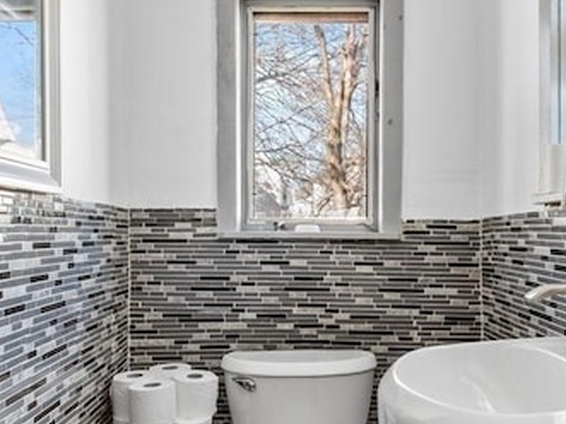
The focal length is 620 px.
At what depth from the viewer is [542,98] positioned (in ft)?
4.82

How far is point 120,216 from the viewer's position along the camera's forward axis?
6.23ft

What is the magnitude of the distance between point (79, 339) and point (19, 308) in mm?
344

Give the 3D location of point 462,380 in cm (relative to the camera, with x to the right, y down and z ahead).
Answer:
(32, 30, 110)

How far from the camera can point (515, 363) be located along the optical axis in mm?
1073

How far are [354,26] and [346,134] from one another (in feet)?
1.17

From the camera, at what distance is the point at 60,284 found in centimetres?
143

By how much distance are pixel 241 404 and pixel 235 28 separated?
3.73 ft

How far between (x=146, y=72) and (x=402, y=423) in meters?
1.48

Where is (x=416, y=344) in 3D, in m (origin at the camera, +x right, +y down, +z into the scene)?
(0.41, 0.41, 1.90)

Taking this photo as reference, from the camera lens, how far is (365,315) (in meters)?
1.91

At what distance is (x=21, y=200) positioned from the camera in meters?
1.24

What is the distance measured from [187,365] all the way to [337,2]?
1254 millimetres

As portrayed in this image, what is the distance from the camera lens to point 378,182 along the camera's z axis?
2.00 m

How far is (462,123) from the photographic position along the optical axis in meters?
1.93

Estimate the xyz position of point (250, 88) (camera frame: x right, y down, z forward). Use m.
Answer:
(-0.11, -0.41, 2.07)

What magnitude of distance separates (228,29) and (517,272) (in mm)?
1128

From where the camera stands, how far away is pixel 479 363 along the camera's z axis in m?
1.11
